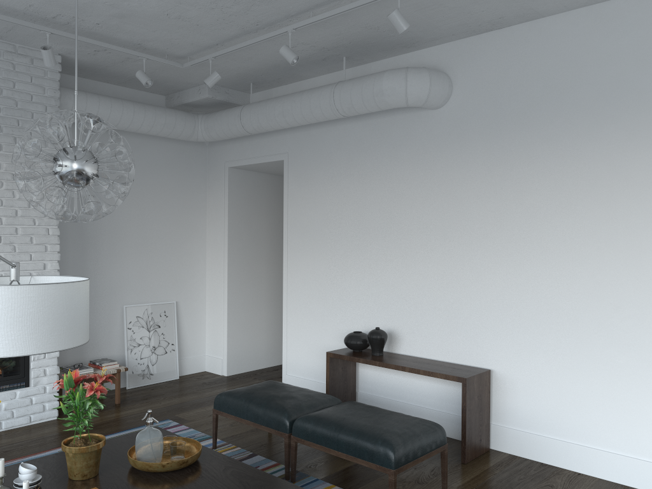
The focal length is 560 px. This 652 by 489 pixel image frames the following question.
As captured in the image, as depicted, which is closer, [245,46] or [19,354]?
[19,354]

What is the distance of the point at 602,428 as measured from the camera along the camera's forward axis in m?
3.82

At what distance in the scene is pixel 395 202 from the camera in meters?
4.97

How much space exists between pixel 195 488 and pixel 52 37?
3.76 metres

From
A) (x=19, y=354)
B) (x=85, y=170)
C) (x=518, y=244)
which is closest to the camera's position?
(x=19, y=354)

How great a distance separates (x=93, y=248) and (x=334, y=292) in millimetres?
2542

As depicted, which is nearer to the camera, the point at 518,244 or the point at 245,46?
the point at 518,244

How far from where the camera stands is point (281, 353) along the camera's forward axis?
7.24 m

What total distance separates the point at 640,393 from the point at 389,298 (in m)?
2.06

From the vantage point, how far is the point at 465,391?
4048mm

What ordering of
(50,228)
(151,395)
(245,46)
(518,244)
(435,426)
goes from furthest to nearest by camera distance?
(151,395)
(50,228)
(245,46)
(518,244)
(435,426)

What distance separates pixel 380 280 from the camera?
508 centimetres

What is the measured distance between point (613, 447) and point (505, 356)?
91 centimetres

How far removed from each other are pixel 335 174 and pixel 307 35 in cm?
140

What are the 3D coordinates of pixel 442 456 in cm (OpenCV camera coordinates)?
(74, 134, 357)

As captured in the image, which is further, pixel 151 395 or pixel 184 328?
pixel 184 328

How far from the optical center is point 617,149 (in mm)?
3758

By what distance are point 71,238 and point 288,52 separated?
304 centimetres

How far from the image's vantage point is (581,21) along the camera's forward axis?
3.91m

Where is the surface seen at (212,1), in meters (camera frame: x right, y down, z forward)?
(-0.77, -1.66, 3.86)

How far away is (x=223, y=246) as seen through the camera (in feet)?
21.8

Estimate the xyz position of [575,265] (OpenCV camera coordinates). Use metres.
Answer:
(1.74, 0.14, 3.94)

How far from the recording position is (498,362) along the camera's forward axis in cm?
433
